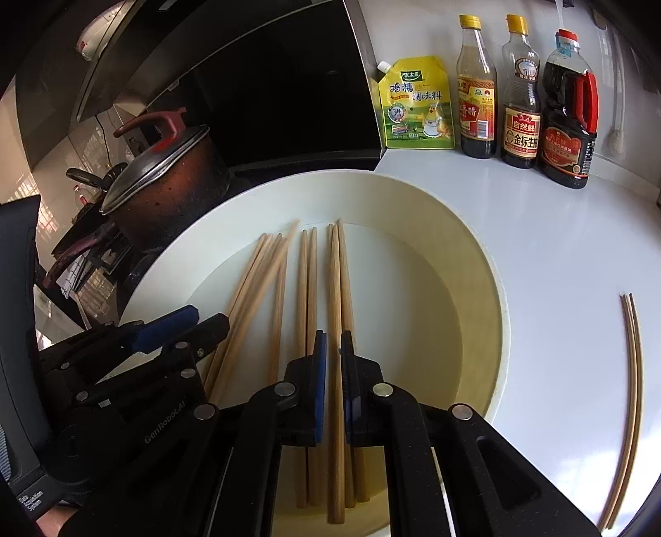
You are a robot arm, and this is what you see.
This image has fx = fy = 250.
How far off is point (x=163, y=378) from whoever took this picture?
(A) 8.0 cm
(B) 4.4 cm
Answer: (A)
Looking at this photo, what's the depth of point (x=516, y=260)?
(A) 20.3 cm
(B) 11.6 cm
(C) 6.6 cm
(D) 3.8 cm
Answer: (A)
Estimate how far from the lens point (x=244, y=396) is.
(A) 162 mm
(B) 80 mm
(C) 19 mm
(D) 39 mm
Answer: (A)
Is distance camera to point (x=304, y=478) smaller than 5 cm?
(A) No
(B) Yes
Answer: (A)
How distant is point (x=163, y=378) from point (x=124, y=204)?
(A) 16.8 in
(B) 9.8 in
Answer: (B)
